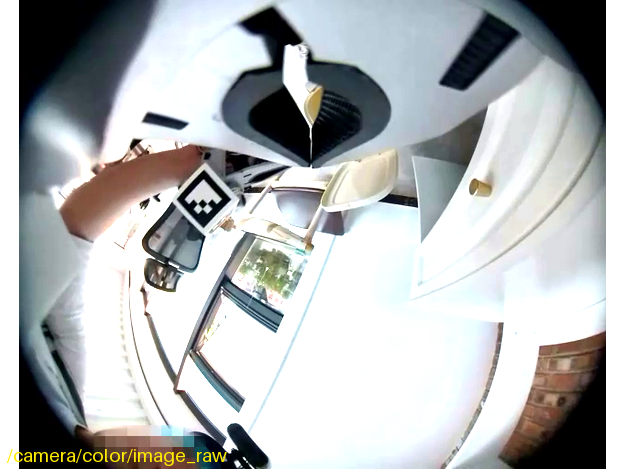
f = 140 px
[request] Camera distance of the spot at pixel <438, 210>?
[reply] 0.387 m, roughly.
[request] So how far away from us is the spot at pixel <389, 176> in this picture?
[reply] Maybe 0.237 m.
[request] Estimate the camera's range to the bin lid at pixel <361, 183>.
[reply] Somewhere near 0.304 m.
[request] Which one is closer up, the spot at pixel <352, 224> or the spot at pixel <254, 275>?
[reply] the spot at pixel <352, 224>
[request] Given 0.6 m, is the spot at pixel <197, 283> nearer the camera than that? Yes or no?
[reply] no
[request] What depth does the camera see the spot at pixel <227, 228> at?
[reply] About 1.453 m from the camera.
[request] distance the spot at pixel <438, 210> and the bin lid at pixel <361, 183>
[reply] Around 0.344 m, point to point.
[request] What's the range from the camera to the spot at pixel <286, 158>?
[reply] 0.088 m from the camera.
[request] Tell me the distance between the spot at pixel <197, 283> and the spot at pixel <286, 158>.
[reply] Just about 2.014 m.
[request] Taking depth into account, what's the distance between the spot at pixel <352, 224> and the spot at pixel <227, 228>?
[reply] 1.376 m or so.
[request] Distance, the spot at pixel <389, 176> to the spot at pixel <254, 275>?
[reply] Roughly 1.341 m.
